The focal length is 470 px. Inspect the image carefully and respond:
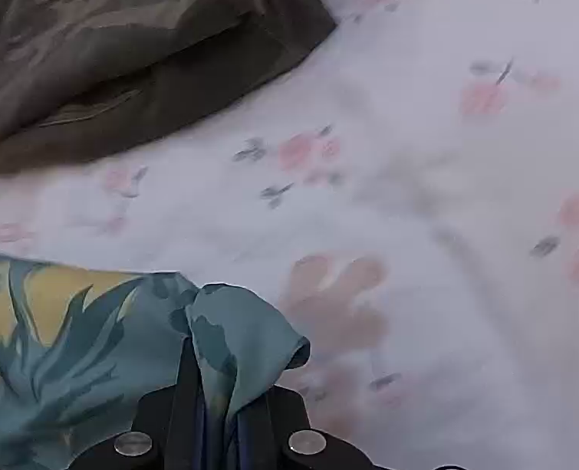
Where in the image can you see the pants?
(12,351)

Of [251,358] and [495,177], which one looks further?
[495,177]

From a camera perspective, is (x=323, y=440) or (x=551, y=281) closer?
(x=323, y=440)

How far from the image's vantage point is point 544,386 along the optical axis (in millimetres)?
131

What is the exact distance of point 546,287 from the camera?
14.2cm

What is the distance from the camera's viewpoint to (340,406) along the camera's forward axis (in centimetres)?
15.8

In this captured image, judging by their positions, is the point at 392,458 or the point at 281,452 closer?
the point at 281,452

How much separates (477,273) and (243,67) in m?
0.156

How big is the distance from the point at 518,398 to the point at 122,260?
0.187m

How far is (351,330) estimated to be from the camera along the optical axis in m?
0.169

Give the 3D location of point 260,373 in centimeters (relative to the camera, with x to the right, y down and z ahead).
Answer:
(-0.6, 3.0, 9.9)

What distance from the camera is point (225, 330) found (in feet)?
0.357

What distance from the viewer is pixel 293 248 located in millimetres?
194

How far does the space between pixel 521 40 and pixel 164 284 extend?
0.183 metres

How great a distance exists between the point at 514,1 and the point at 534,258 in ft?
0.432

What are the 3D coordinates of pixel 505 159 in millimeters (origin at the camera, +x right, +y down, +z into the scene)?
(83, -28, 166)

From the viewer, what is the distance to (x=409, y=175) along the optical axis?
0.184 meters

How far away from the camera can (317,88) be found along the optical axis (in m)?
0.225
